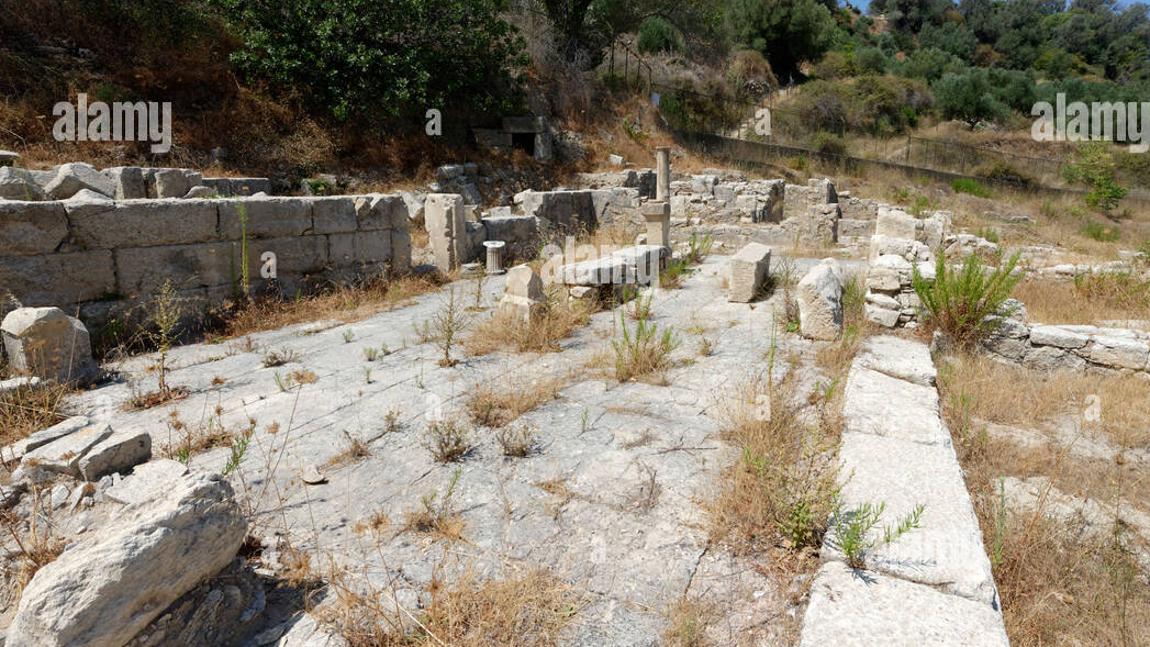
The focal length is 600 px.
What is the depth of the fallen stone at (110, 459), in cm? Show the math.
Endpoints: (78, 463), (152, 446)
Physical span ≈ 32.3 cm
Apparent span = √((152 − 78)² + (463 − 446)²) = 76 px
Distance = focal length × physical span ÷ apparent span = 600 × 32.3 ÷ 76 = 255.0 cm
